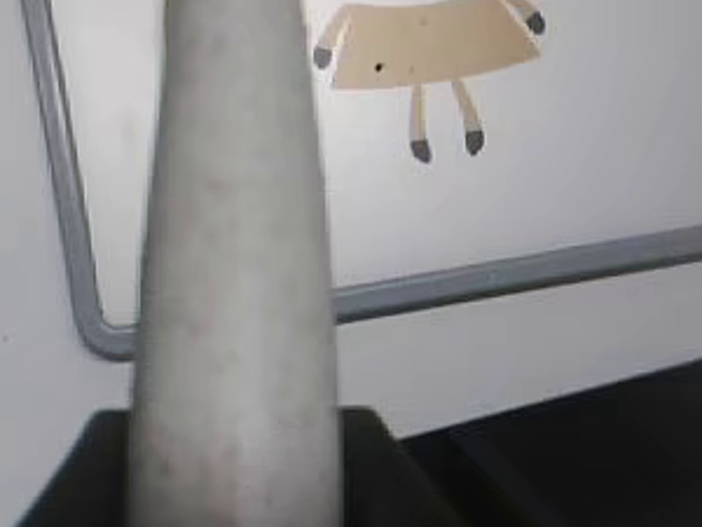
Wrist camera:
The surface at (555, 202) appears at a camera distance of 33.5cm.
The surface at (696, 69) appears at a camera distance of 34.2cm.
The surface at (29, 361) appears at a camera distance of 31.8cm.
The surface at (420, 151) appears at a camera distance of 33.0cm.
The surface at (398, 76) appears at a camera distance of 32.9cm.
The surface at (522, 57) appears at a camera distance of 33.5cm.
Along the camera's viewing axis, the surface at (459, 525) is 9.4cm out.
